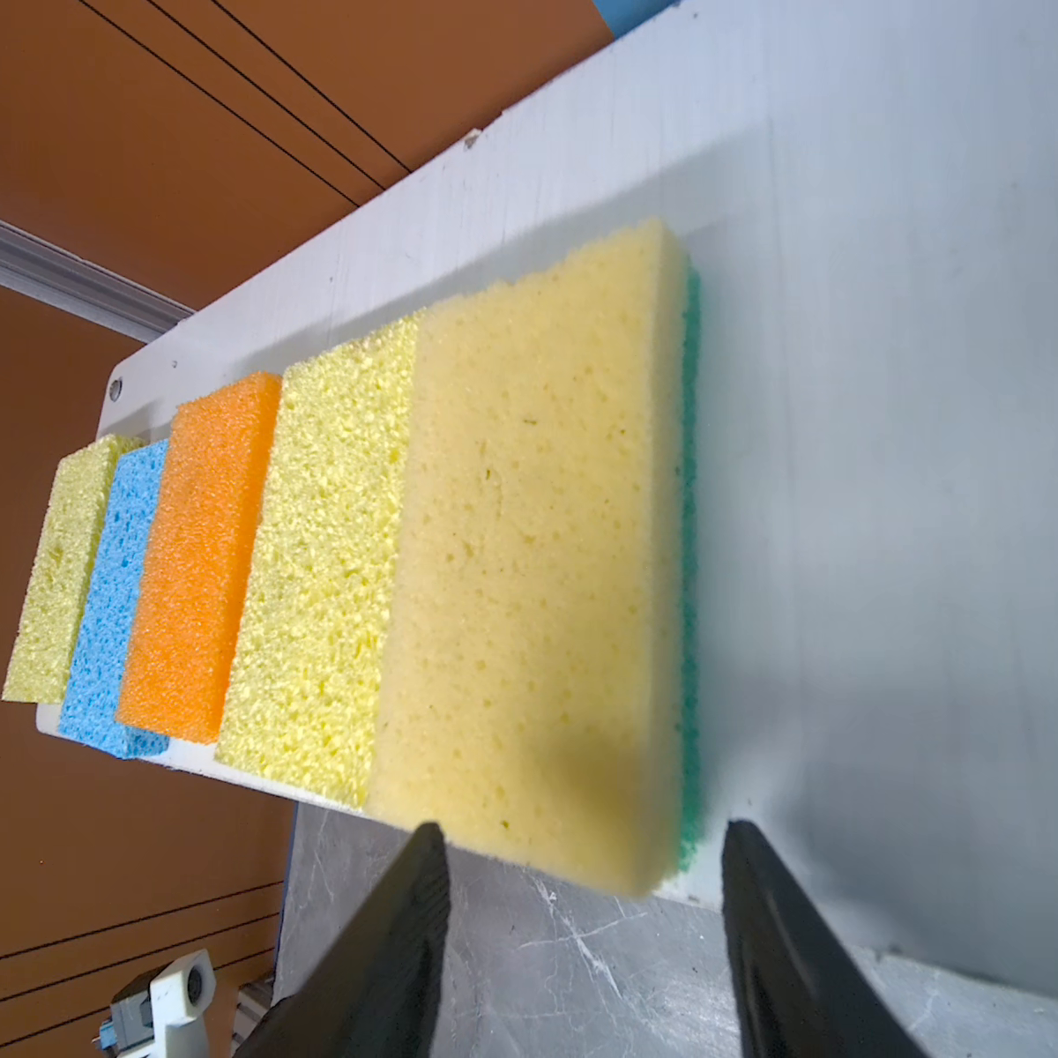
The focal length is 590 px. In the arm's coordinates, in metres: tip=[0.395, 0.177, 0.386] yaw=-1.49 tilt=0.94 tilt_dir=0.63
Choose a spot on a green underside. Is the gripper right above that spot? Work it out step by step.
Green underside: at (690, 583)
Spot straight below the gripper: (596, 844)
Offset right in the picture ≈ 0.010 m
Offset up in the picture ≈ 0.042 m
Picture right, in the arm's axes = (cos(yaw), sin(yaw)) = (cos(-1.49), sin(-1.49)) = (0.081, -0.997)
Picture up, in the arm's axes = (-sin(yaw), cos(yaw)) = (0.997, 0.081)
Move = offset right × picture right + offset up × picture up = 0.010 × (0.081, -0.997) + 0.042 × (0.997, 0.081) = (0.043, -0.007) m
Target = tip + move = (0.395, 0.177) + (0.043, -0.007) = (0.438, 0.170) m
Length of the move = √(0.043² + (-0.007)²) = 0.044 m
Lined up (within 0.02 m)? 0.044 ≥ 0.02, so no
